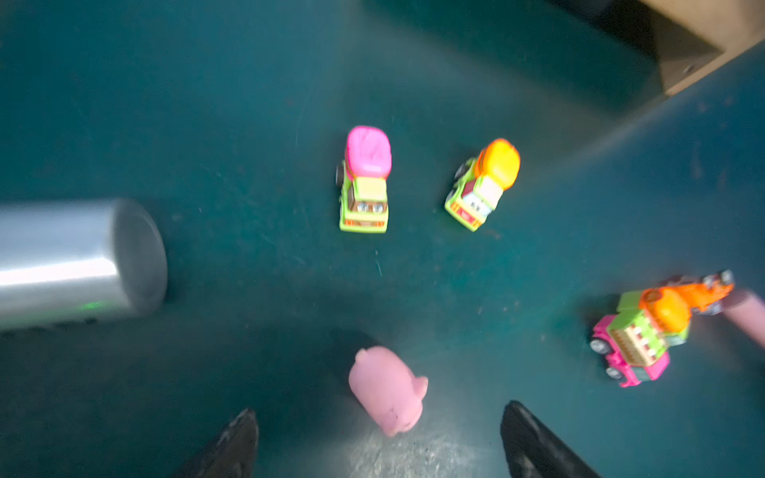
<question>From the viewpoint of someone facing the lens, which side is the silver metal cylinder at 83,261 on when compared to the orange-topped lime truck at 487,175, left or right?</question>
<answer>Right.</answer>
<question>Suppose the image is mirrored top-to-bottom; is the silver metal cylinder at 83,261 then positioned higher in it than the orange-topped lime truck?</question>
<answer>Yes.</answer>
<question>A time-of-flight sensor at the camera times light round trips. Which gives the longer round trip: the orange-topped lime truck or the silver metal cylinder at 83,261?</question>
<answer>The orange-topped lime truck.</answer>
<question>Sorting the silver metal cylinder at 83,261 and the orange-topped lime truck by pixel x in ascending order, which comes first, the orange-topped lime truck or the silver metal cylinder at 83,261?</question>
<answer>The silver metal cylinder.</answer>
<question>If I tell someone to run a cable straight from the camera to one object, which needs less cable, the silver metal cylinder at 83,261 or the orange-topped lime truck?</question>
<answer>The silver metal cylinder.</answer>
